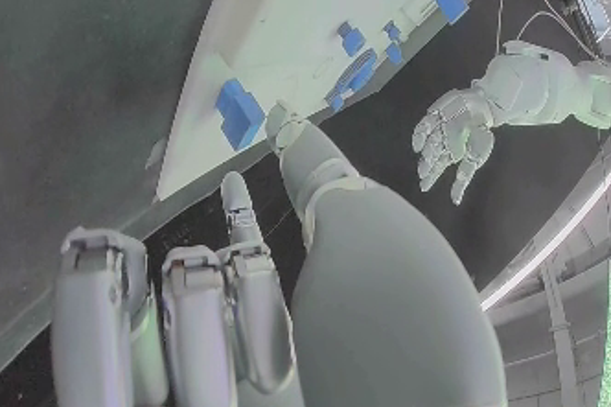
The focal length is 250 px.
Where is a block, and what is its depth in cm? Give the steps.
Pixel: (242, 115)
Opposite edges: (222, 123), (255, 102)
Span in the image = √((255 - 222)² + (123 - 102)²) = 39 px
Physical span ≈ 1.9 cm
Depth = focal length × physical span / span in the image = 250 × 1.9 / 39 = 12.2 cm
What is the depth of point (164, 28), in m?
0.06
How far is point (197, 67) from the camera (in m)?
0.09
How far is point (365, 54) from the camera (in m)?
0.26
